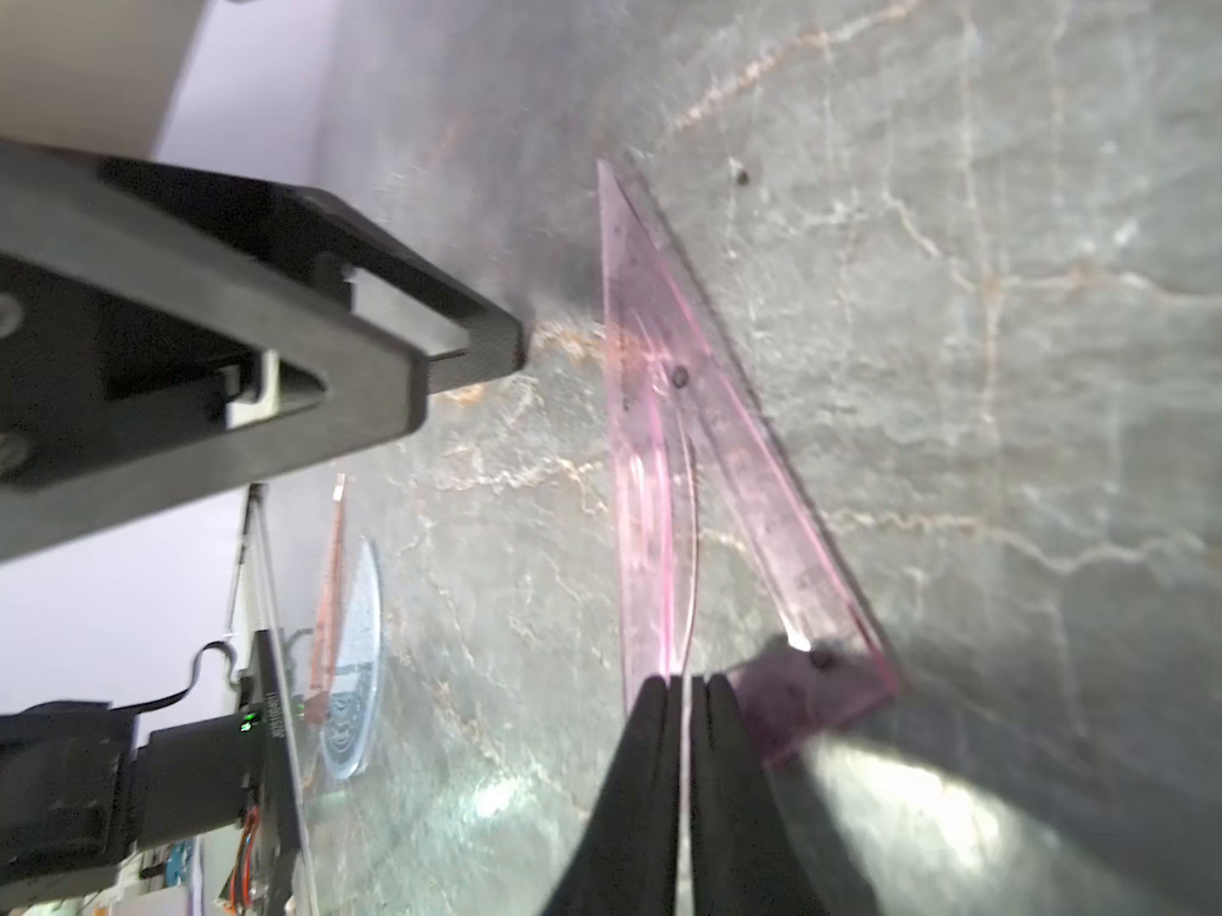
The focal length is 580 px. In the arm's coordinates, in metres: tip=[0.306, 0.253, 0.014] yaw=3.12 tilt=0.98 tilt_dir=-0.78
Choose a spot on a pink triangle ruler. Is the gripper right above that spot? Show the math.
Pink triangle ruler: at (686, 420)
Where the gripper would land: (685, 714)
Offset right in the picture ≈ -0.011 m
Offset up in the picture ≈ 0.047 m
Picture right, in the arm's axes = (cos(yaw), sin(yaw)) = (cos(3.12), sin(3.12)) = (-1.000, 0.022)
Picture up, in the arm's axes = (-sin(yaw), cos(yaw)) = (-0.022, -1.000)
Move = offset right * picture right + offset up * picture up = -0.011 * (-1.000, 0.022) + 0.047 * (-0.022, -1.000) = (0.010, -0.047) m
Target = tip + move = (0.306, 0.253) + (0.010, -0.047) = (0.316, 0.206) m
Length of the move = sqrt(0.010^2 + (-0.047)^2) = 0.048 m
Lined up (within 0.02 m)? 0.048 >= 0.02, so no
